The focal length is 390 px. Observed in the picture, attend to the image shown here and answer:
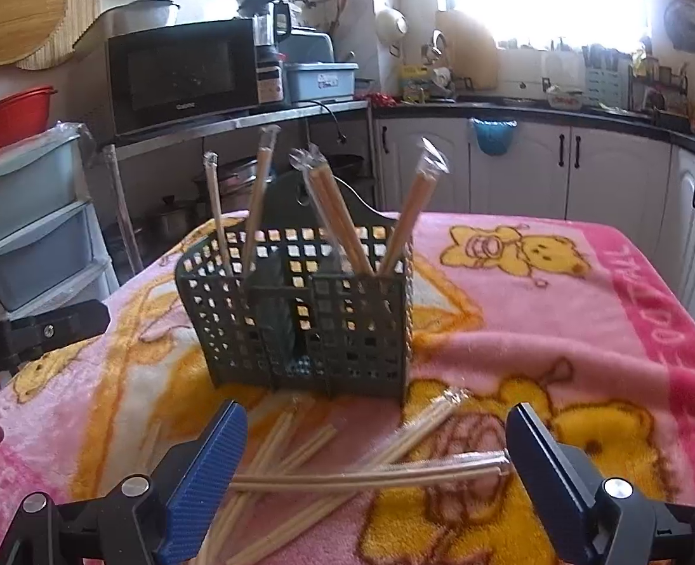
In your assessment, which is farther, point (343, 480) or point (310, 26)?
point (310, 26)

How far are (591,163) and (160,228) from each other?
153.8 centimetres

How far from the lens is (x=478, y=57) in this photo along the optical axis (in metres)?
1.71

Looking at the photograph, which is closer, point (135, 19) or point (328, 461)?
point (328, 461)

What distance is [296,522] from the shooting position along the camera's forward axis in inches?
7.88

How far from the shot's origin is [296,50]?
147.2cm

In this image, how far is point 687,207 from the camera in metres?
0.84

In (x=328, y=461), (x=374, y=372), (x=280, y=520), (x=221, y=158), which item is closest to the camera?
(x=280, y=520)

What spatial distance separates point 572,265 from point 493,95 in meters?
1.70

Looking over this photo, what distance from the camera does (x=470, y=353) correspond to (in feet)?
1.04

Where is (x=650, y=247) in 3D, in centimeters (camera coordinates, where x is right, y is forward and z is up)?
(118.2, 119.1, 15.9)

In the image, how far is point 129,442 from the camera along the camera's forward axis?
10.62 inches

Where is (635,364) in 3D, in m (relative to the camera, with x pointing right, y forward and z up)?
(0.240, 0.256, -0.066)

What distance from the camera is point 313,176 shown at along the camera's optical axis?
0.20m

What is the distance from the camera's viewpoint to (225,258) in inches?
12.88

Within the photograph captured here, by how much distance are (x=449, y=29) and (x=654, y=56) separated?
3.522 feet

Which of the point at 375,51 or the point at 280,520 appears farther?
the point at 375,51

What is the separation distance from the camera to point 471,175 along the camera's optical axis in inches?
59.32

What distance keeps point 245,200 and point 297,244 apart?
34.80 inches

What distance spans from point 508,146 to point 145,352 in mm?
1396

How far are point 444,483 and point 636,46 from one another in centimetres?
212.0

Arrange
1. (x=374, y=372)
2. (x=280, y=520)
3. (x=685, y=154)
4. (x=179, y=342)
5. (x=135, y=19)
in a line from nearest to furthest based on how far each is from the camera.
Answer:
(x=280, y=520), (x=374, y=372), (x=179, y=342), (x=135, y=19), (x=685, y=154)

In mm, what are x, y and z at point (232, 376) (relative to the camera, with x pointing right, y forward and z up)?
(-101, 324, -80)
